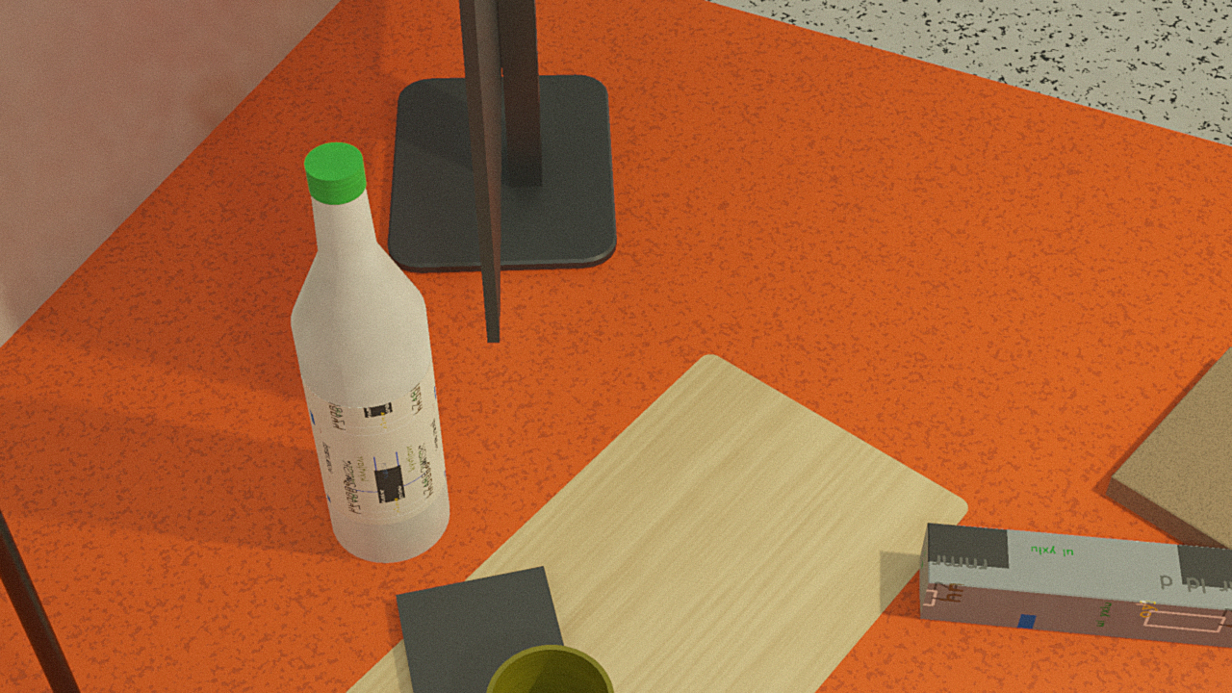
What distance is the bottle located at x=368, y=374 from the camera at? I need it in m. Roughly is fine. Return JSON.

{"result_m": 0.9}

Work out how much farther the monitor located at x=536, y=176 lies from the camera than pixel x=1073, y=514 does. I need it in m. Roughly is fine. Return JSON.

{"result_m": 0.2}

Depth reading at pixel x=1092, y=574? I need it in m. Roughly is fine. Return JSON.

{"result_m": 1.0}

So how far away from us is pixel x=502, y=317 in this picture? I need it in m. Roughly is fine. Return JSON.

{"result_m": 1.2}

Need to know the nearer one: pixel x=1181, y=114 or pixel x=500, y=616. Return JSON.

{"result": "pixel x=500, y=616"}

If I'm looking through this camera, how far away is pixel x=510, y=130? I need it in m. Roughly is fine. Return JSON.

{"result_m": 1.3}

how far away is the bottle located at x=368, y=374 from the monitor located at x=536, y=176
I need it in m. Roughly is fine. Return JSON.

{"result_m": 0.4}

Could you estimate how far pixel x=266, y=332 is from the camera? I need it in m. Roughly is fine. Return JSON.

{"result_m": 1.2}

